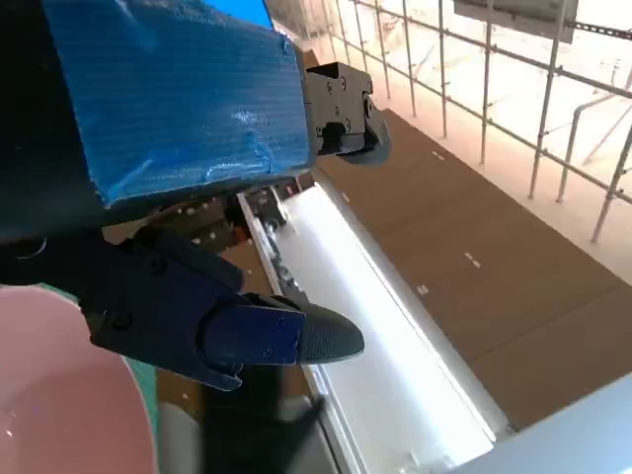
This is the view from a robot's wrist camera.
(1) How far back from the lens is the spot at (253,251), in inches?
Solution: Approx. 104.9 inches.
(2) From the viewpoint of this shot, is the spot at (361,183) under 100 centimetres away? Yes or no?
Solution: No.
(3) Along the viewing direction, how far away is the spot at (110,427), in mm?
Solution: Approx. 332 millimetres.
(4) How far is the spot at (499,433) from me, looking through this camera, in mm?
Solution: Approx. 1683 millimetres.
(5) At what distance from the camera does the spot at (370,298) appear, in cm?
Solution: Approx. 253.9 centimetres.
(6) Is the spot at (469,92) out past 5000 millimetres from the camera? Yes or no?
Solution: No.
